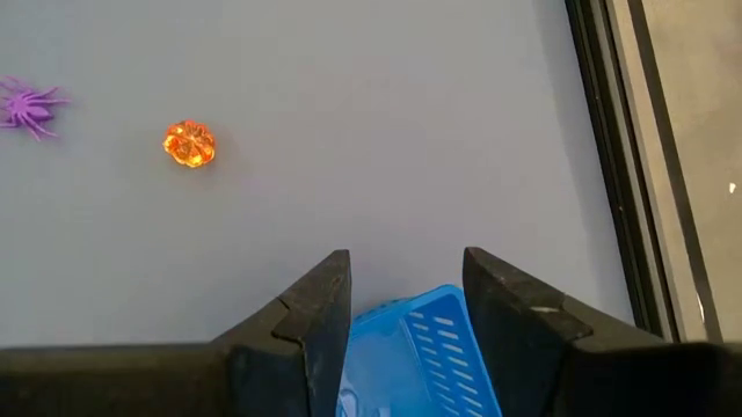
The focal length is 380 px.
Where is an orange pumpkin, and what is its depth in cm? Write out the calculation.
Location: (189, 144)
Edges: (188, 121), (188, 166)
Apparent size = 166 - 121 = 45 px
Real size ≈ 2.3 cm
Distance from the camera = focal length * real size / apparent size = 380 * 2.3 / 45 = 19.4 cm
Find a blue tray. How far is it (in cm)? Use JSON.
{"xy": [423, 359], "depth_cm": 21.3}
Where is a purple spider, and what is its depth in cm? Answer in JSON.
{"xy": [28, 104], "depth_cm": 17.6}
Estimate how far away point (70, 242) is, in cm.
17.7
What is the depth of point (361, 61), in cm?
22.2
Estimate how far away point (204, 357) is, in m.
0.04
